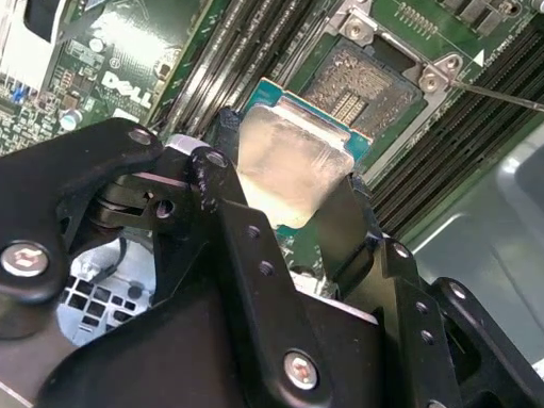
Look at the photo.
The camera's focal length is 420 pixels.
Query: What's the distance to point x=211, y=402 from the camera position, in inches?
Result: It's about 2.3 inches away.
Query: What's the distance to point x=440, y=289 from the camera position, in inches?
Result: It's about 4.5 inches away.
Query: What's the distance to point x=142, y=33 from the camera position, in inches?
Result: It's about 7.6 inches away.
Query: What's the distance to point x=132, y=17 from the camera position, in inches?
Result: It's about 7.4 inches away.
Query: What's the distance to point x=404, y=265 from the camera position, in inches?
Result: It's about 4.5 inches away.
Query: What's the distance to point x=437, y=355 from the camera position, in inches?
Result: It's about 3.3 inches away.
